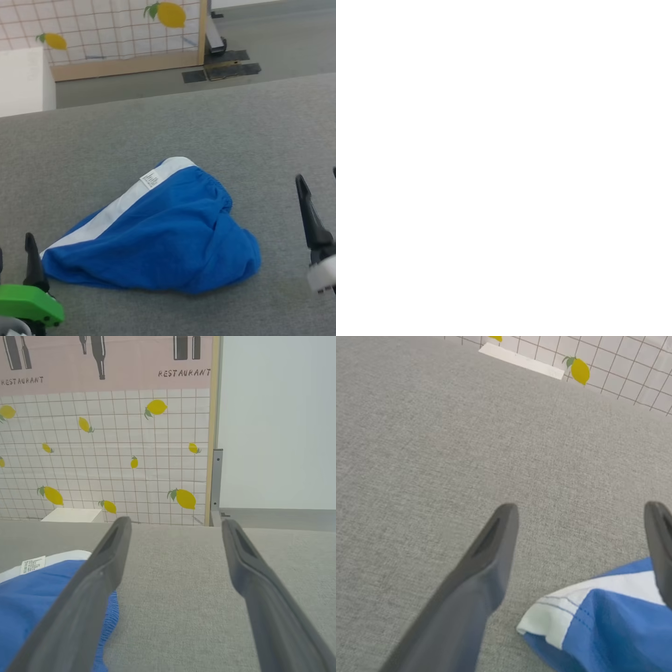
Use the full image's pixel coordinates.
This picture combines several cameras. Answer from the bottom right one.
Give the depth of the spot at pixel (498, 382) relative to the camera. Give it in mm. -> 326 millimetres
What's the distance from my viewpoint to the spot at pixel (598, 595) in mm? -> 151 millimetres
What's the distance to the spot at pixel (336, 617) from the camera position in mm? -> 165 millimetres
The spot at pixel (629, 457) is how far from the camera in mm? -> 274 millimetres
